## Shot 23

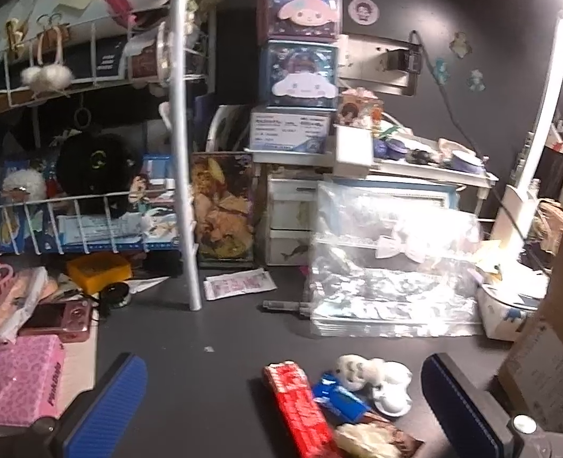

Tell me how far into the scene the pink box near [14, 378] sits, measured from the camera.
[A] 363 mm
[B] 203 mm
[B] 203 mm

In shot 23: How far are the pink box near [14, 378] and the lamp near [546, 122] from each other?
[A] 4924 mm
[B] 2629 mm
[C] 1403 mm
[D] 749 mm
[D] 749 mm

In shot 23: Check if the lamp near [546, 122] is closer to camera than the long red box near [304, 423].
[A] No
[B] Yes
[A] No

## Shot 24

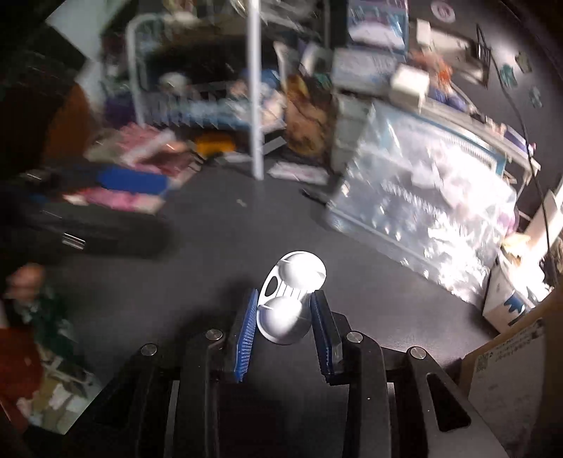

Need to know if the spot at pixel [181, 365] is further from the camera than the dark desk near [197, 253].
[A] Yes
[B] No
[B] No

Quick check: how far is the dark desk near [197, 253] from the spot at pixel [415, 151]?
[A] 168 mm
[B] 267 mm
[B] 267 mm

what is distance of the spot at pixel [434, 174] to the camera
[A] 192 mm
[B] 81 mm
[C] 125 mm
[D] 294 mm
[A] 192 mm

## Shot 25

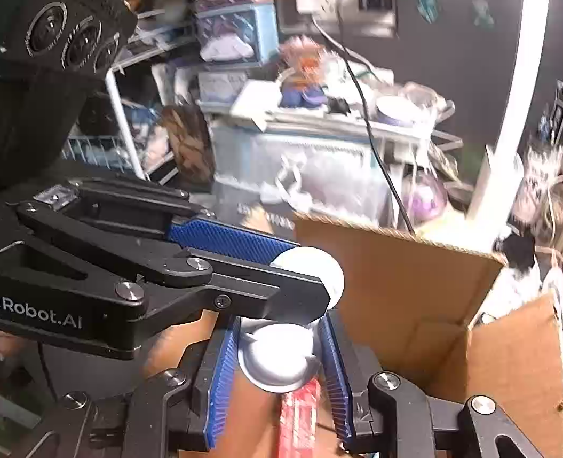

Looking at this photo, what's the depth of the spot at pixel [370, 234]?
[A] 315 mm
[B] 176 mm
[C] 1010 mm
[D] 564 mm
[B] 176 mm

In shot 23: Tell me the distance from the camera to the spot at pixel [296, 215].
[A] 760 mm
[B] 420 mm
[B] 420 mm

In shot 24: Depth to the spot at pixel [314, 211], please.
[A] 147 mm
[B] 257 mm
[B] 257 mm

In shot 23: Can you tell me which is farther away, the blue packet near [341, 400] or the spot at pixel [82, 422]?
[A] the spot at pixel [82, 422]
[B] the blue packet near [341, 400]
[B] the blue packet near [341, 400]

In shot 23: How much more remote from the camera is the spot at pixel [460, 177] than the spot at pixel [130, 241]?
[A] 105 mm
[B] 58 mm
[B] 58 mm

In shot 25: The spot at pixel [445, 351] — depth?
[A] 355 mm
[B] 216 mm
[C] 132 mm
[B] 216 mm

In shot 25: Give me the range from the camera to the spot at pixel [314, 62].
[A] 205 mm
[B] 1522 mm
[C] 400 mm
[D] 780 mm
[C] 400 mm

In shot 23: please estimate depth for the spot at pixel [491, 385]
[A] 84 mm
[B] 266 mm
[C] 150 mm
[B] 266 mm

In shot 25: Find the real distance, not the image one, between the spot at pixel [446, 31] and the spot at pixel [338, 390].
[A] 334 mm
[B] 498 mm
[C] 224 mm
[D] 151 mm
[B] 498 mm

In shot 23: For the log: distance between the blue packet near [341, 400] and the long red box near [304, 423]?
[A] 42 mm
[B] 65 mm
[A] 42 mm

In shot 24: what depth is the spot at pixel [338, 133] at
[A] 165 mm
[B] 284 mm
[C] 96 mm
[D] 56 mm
[B] 284 mm

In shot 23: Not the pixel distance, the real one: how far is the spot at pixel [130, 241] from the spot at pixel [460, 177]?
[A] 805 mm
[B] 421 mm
[B] 421 mm

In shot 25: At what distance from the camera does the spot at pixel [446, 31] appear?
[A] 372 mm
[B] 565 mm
[A] 372 mm

